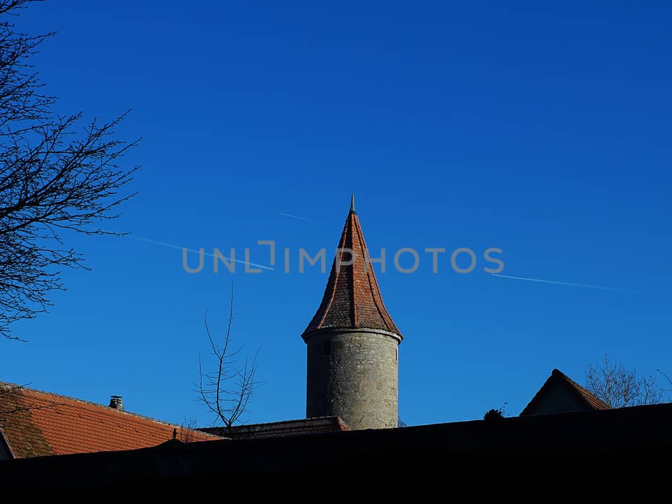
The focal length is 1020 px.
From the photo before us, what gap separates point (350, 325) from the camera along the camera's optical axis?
43732 millimetres

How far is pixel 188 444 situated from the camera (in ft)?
8.74

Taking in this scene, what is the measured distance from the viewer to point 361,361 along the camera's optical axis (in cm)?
4325

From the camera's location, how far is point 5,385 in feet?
81.1

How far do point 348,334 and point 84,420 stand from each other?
1773 cm

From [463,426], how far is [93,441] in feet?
85.3

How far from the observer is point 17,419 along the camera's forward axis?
81.5ft

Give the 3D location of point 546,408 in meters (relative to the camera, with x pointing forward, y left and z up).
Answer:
(24.89, -5.16, -3.83)

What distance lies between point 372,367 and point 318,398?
2.65 meters

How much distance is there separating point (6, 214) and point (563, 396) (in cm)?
1956

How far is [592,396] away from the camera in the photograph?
24767 millimetres

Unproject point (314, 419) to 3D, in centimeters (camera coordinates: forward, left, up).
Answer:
(3760, 80, -619)

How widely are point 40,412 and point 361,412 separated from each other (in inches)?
718

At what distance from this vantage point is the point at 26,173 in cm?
692

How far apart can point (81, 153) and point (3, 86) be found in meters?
0.68

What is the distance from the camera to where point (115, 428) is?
28268mm

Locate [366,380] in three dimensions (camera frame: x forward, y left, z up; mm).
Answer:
(42873, -1297, -5439)

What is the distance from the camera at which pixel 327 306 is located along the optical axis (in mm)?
45146
